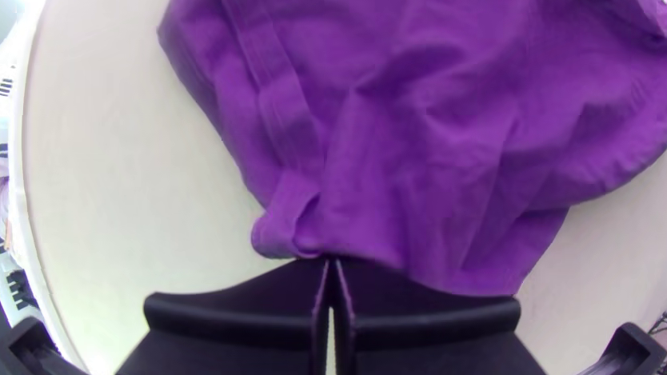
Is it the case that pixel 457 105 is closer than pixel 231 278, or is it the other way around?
pixel 457 105

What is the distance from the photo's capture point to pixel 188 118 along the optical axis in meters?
0.134

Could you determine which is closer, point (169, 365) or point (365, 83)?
point (169, 365)

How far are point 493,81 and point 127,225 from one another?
0.231 meters

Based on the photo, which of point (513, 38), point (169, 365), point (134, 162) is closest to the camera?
point (169, 365)

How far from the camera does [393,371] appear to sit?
3.5 centimetres

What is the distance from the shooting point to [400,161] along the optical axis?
0.404ft

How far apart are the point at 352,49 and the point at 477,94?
0.066m

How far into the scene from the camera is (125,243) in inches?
5.54

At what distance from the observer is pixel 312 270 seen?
0.078 m

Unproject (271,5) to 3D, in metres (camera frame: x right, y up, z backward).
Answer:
(-0.032, 0.095, -0.119)

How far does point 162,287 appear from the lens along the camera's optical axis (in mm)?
143

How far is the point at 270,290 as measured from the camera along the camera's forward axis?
2.28 inches

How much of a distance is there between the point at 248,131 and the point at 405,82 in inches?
3.01

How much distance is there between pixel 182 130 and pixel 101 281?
0.137 metres

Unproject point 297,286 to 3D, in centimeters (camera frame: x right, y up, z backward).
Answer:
(-0.9, -2.4, -6.4)

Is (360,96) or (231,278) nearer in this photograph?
(360,96)

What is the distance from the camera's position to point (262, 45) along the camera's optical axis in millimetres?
120

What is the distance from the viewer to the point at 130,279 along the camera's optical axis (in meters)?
0.143

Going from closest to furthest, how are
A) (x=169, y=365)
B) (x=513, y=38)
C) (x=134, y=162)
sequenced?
(x=169, y=365) < (x=513, y=38) < (x=134, y=162)

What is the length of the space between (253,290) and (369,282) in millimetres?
28

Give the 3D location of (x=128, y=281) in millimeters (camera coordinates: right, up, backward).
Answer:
(-141, -66, -143)

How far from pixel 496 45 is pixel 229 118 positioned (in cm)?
14.3
